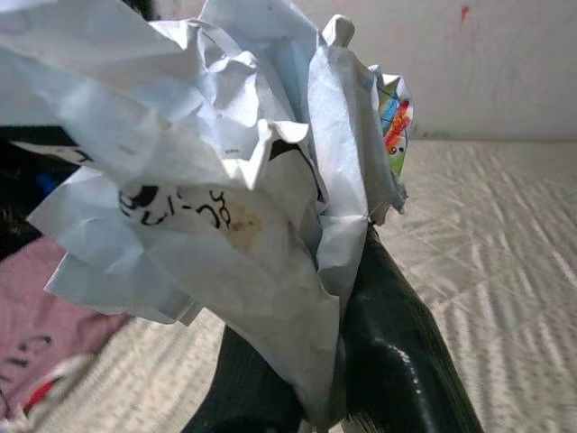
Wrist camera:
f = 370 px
A straight line from the crumpled paper wrapper at [226, 180] to pixel [41, 225] would be 1.6 inches long.
Between the crumpled paper wrapper at [226, 180] and pixel [531, 341], the one more in the foreground is the crumpled paper wrapper at [226, 180].
The vector from pixel [332, 78] to pixel [531, 341] has a length of 23.4 inches.
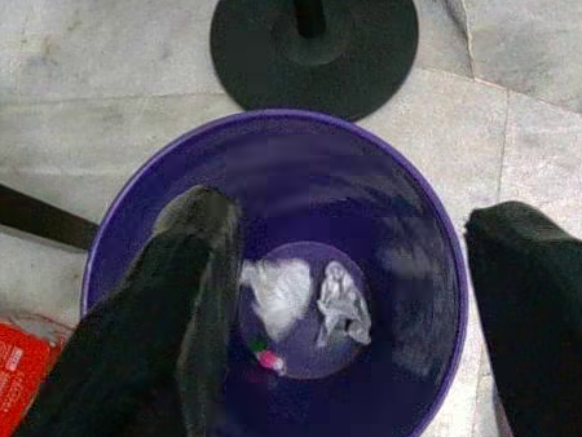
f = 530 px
A straight line from pixel [388, 193] to the bin at [413, 198] would be 1.4 inches long.
Between pixel [5, 257] and pixel [419, 406], the one more in the foreground is pixel [419, 406].
The vector from pixel [272, 292] to pixel [97, 9] has a length of 18.9 inches.
